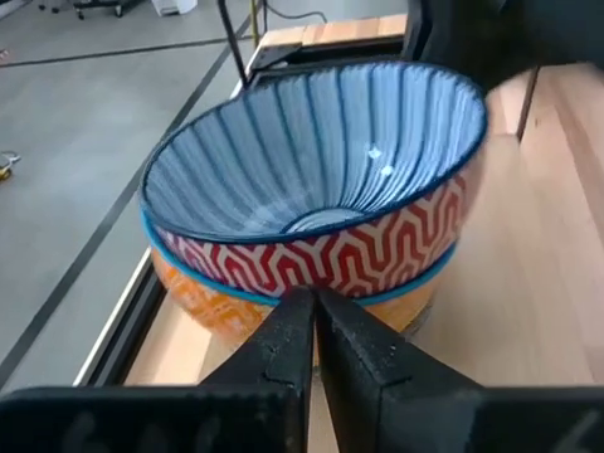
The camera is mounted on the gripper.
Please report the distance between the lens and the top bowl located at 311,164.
0.199 m
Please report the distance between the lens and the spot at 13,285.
1.588 m
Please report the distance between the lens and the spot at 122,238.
1.654 m
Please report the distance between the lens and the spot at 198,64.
2.663 m
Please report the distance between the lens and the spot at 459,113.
0.146 m
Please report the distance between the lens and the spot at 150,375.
0.283 m
